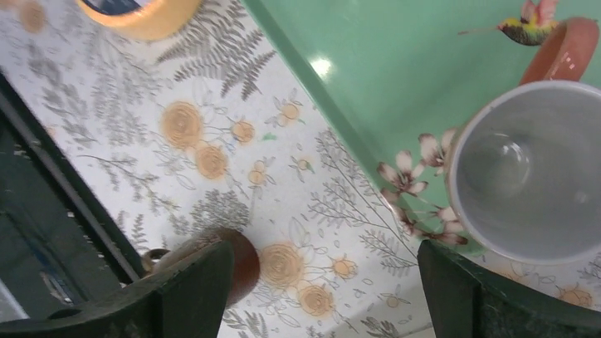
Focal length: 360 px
fingertips to the salmon floral mug at [549, 151], forward component along the approach axis only?

About 8.5 cm

Where does the tray at [398, 78] sit laterally compared with the fingertips?

Right: 5.2 cm

How far to the left or right of where the gripper is pointing is the salmon floral mug at [549, 151]?

Right: 13.9 cm

In gripper-forward terms, how far away is the tray at [398, 78] from the tips?

About 15.6 cm

